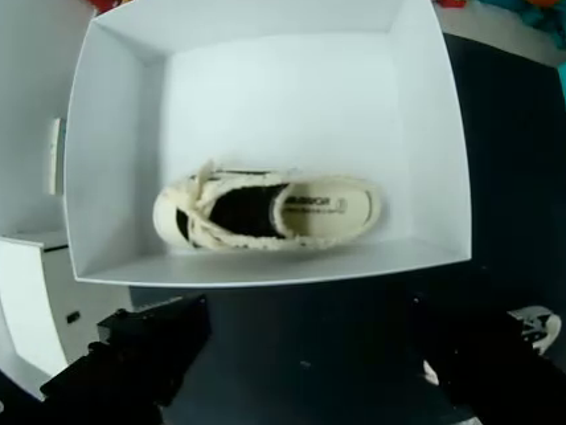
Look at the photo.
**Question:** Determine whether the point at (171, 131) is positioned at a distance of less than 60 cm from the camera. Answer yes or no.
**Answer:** yes

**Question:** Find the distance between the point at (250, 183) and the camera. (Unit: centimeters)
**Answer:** about 26.1 cm

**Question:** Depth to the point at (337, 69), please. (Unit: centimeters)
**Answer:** about 32.9 cm

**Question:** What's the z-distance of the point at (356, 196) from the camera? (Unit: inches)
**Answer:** about 12.1 in

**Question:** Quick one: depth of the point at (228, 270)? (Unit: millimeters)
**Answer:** about 259 mm

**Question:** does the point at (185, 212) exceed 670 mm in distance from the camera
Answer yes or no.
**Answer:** no

